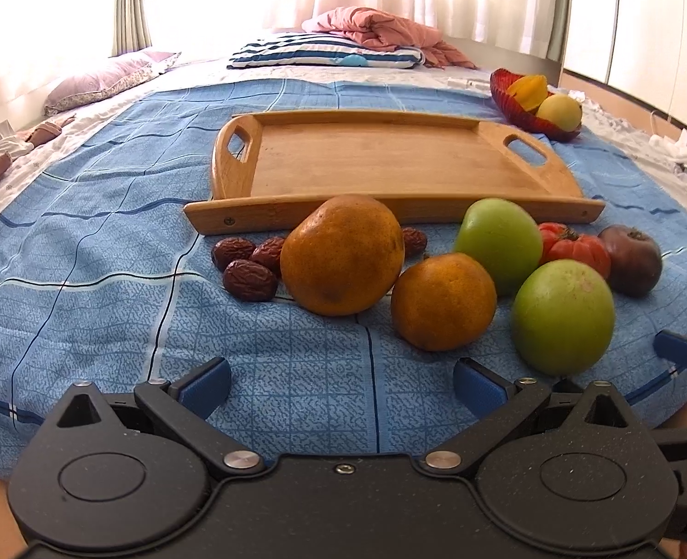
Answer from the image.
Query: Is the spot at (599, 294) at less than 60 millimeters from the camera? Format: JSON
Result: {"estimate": false}
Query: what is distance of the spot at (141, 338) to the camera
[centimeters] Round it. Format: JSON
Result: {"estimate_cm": 16}
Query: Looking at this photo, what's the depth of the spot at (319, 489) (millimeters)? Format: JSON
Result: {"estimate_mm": 53}
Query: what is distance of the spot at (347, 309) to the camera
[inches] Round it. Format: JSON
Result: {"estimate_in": 7}
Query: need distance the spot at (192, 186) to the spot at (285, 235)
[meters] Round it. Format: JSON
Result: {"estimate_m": 0.12}
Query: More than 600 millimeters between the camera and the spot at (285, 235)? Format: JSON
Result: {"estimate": false}
